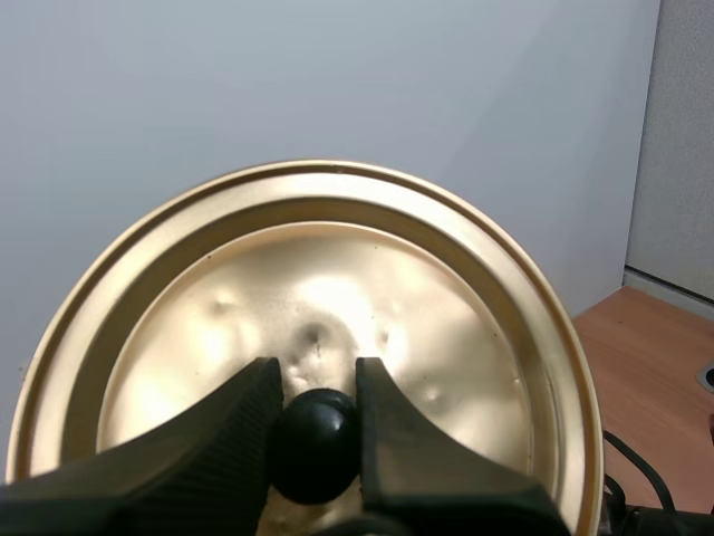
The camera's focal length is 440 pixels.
Q1. How far is the point at <58, 112> from where the picture was taken?
A1. about 29.6 cm

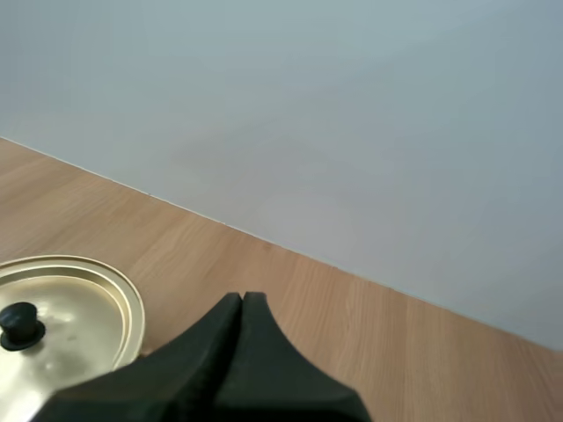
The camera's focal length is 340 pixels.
Q2. How far is the point at <510, 123> from where the picture was taken?
A2. about 33.9 cm

